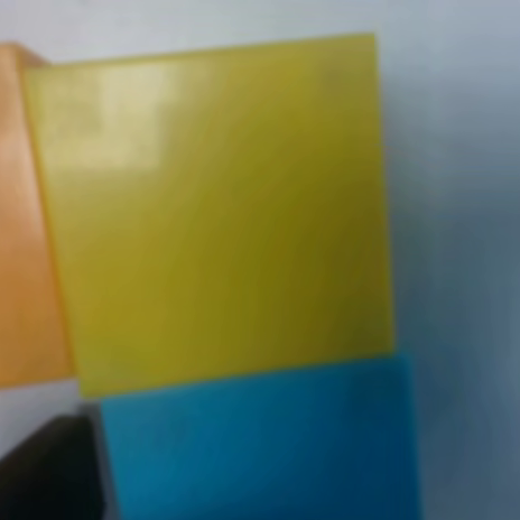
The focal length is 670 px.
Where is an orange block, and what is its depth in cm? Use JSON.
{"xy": [7, 263], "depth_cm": 9.3}
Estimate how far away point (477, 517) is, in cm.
13.8
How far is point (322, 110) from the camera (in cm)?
8.9
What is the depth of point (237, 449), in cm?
9.7
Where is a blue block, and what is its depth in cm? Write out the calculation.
Location: (291, 453)
Edge pixels: (114, 476), (414, 446)
Size in pixels = √((414 - 114)² + (476 - 446)²) = 301 px
True size ≈ 4.3 cm
Depth = focal length · true size / size in pixels = 670 · 4.3 / 301 = 9.6 cm
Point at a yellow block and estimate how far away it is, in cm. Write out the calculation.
Location: (214, 185)
Edge pixels: (52, 233), (384, 199)
Size in pixels = √((384 - 52)² + (233 - 199)²) = 334 px
True size ≈ 4.4 cm
Depth = focal length · true size / size in pixels = 670 · 4.4 / 334 = 8.8 cm
